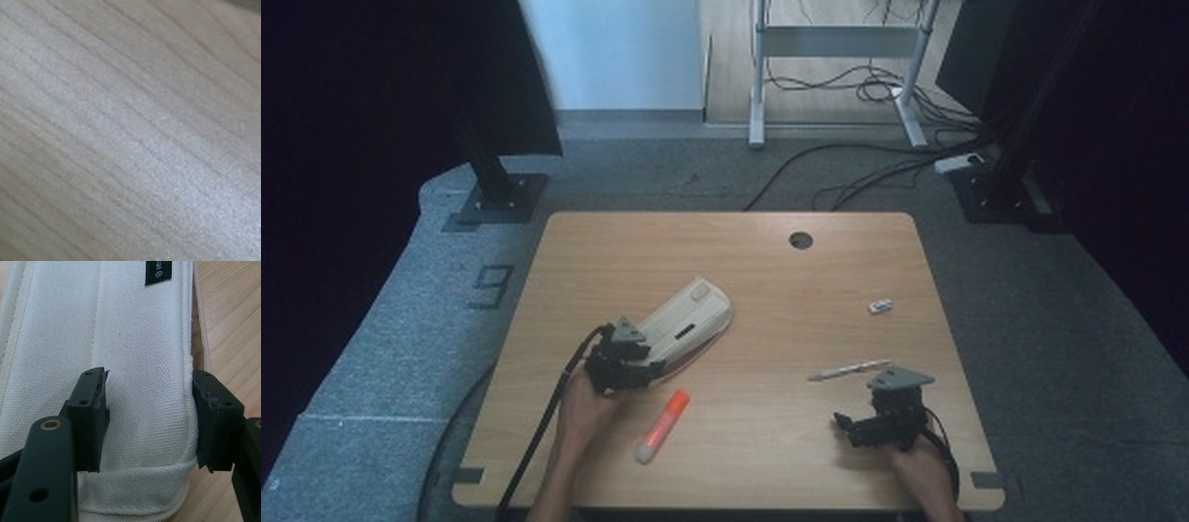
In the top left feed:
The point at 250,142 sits 10.3 cm from the camera.
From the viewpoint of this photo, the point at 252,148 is 10.2 cm away.
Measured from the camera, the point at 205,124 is 10.5 cm away.
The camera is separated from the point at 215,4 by 11.9 cm.
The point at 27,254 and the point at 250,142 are 5.5 cm apart.
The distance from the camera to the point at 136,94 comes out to 10.9 cm.
